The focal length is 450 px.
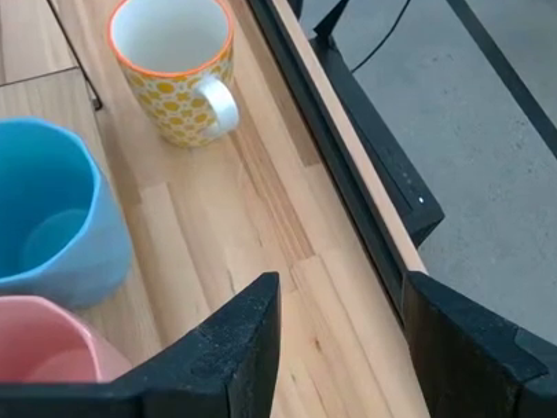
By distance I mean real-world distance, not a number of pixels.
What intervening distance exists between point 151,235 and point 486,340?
1.061ft

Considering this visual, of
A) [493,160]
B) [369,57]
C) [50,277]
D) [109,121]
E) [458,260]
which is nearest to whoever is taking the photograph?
[50,277]

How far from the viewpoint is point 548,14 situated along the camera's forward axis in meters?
1.726

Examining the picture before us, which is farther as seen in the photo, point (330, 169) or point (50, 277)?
point (330, 169)

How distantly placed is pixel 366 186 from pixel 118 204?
20.3 centimetres

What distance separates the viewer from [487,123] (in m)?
1.477

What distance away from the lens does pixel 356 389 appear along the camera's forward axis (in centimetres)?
31.9

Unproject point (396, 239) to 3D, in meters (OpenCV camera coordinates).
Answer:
(0.096, 0.025, 0.356)

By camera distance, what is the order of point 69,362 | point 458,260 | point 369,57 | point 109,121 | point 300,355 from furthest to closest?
point 369,57 → point 458,260 → point 109,121 → point 300,355 → point 69,362

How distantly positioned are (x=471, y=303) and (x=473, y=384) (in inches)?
0.74

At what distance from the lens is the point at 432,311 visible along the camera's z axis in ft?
0.280

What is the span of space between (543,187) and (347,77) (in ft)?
2.926

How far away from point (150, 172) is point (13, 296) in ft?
0.640

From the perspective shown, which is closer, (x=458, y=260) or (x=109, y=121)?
(x=109, y=121)

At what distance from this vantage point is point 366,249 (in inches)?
14.34

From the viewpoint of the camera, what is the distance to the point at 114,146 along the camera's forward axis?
0.397 meters

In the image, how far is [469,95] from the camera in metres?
1.526

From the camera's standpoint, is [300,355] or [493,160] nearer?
[300,355]

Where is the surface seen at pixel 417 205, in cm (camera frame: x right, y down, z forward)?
(24.9, -0.6, 78.7)

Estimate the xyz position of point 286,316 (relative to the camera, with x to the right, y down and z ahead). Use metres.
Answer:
(0.007, 0.082, 0.339)

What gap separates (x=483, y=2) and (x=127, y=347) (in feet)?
6.368

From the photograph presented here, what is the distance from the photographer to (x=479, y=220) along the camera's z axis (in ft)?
4.338

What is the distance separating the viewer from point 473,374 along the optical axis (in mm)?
70
